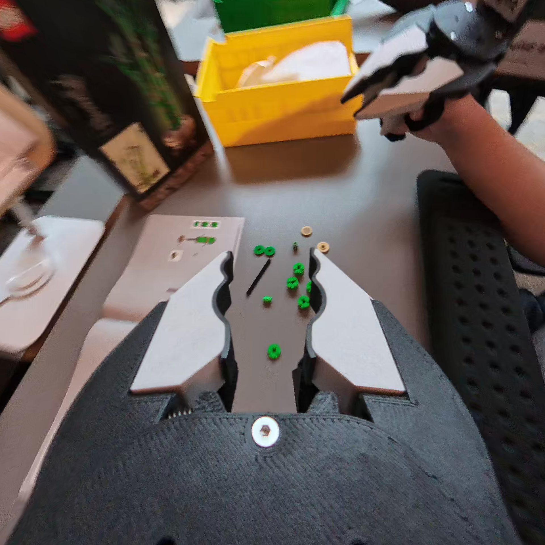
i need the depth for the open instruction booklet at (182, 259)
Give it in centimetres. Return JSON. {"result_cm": 35.9}
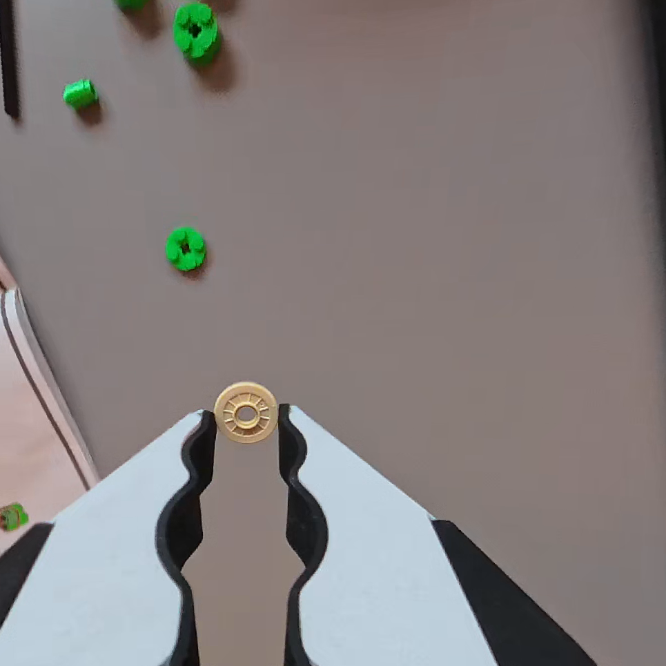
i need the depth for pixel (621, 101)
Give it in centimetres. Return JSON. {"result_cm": 24.0}
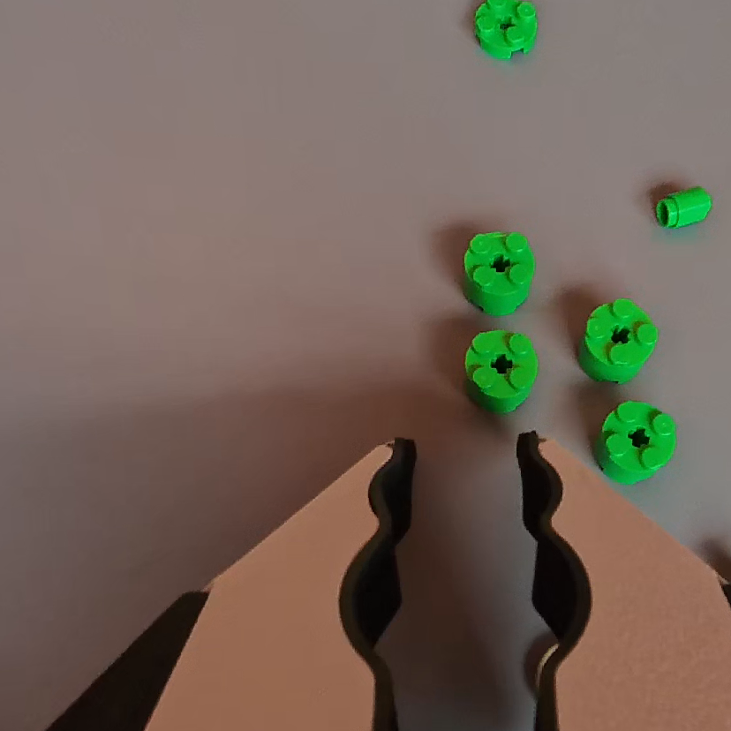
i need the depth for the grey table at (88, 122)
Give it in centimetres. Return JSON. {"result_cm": 20.2}
